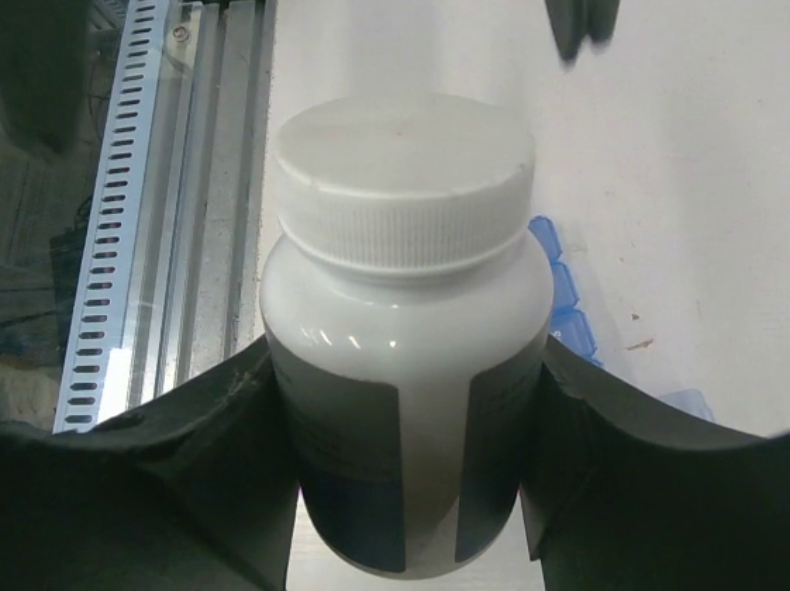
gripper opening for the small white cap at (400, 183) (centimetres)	3.8
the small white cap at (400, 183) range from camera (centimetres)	7.2
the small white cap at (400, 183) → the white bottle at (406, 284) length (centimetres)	1.5
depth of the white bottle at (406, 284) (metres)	0.078
